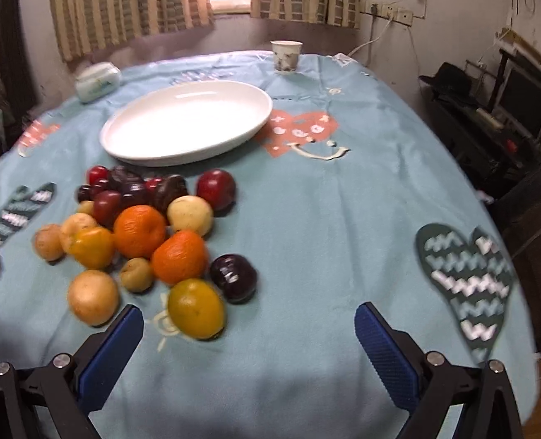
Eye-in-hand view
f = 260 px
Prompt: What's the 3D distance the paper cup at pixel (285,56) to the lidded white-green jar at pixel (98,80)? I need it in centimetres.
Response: 47.0 cm

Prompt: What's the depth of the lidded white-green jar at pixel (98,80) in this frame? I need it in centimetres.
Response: 46.7 cm

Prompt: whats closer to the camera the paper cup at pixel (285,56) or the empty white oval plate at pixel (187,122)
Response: the empty white oval plate

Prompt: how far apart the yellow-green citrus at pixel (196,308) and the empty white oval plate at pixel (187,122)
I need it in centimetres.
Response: 30.5 cm

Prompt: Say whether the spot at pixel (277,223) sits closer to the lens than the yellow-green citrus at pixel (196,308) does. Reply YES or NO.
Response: NO

